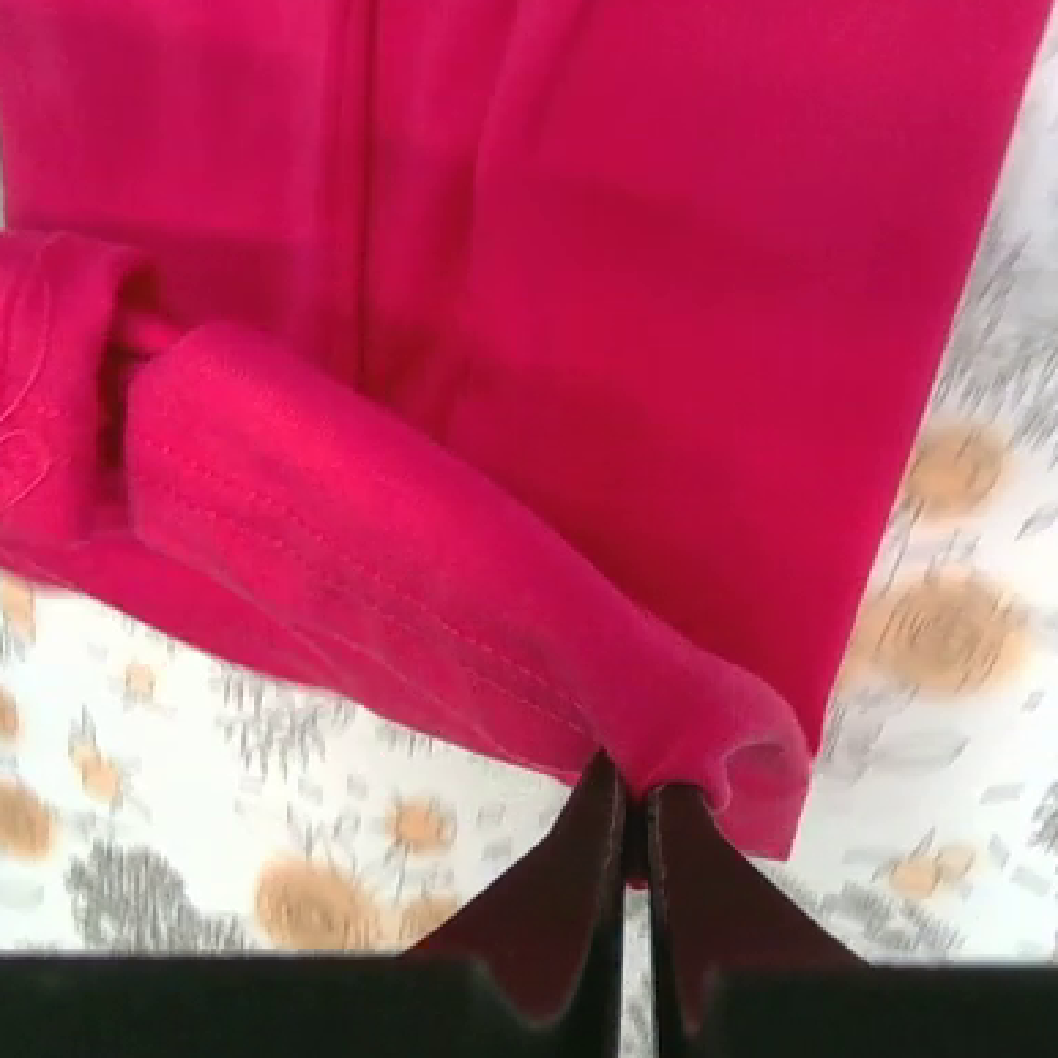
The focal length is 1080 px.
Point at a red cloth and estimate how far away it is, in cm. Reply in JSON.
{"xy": [608, 239], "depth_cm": 21.7}
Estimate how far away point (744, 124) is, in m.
0.20
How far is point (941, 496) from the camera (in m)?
0.23
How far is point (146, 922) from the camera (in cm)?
34.5
